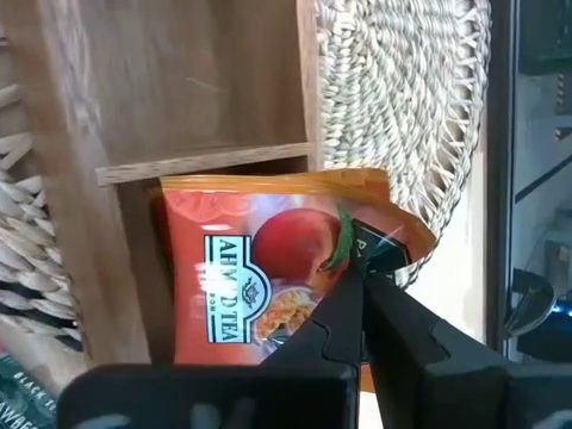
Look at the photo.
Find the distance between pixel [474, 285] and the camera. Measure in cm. 36.7 cm
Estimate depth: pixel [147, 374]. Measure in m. 0.037 m
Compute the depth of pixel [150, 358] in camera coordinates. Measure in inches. 4.3 in
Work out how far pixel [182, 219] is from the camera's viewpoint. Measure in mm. 104 mm
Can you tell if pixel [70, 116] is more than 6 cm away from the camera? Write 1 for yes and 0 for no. 1
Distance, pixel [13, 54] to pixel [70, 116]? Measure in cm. 4.7 cm
